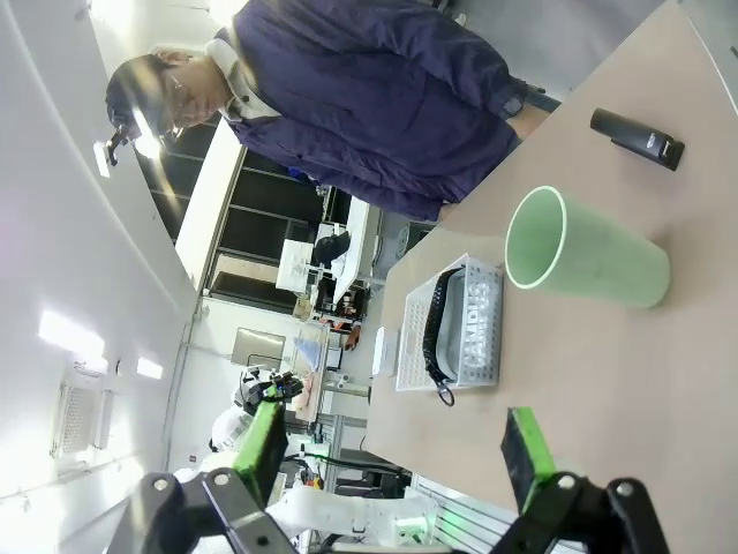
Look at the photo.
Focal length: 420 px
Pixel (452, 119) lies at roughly 77.5 cm from the camera.
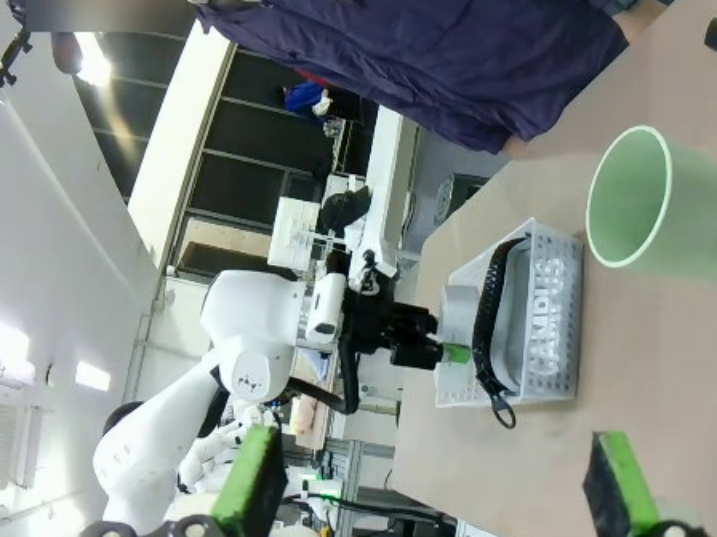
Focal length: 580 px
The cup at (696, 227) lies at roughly 27.6 cm from the camera.
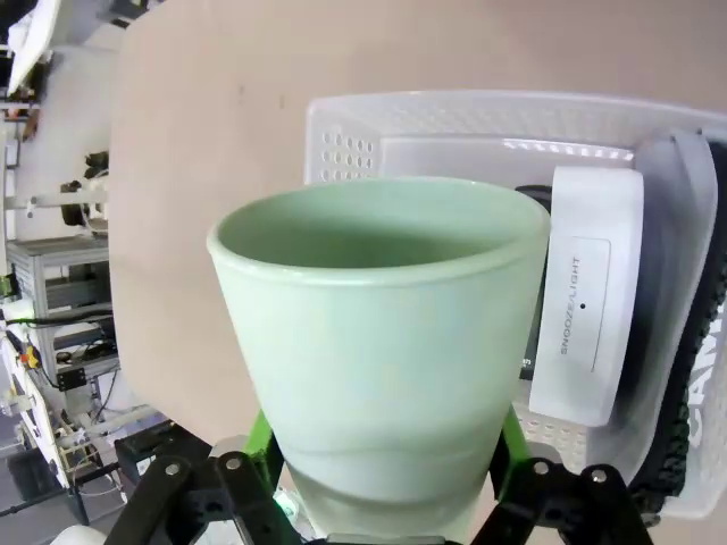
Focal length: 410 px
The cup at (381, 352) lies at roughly 6.8 cm from the camera.
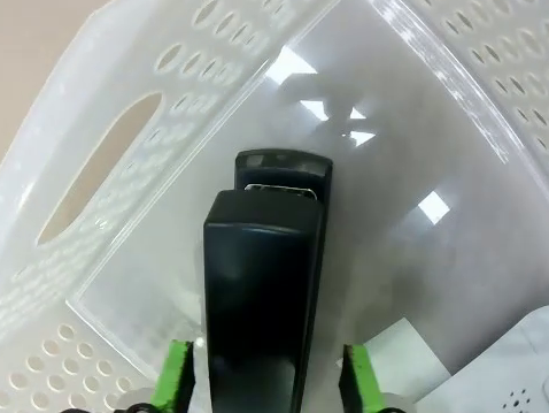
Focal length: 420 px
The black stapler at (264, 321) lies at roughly 11.0 cm from the camera.
